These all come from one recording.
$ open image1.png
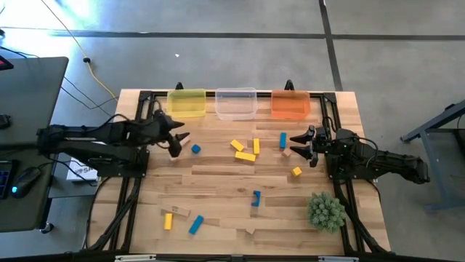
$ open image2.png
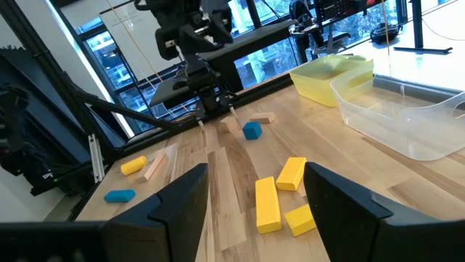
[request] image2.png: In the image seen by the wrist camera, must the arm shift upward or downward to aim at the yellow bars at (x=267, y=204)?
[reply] Down
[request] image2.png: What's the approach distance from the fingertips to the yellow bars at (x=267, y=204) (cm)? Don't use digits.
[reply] Seventeen centimetres
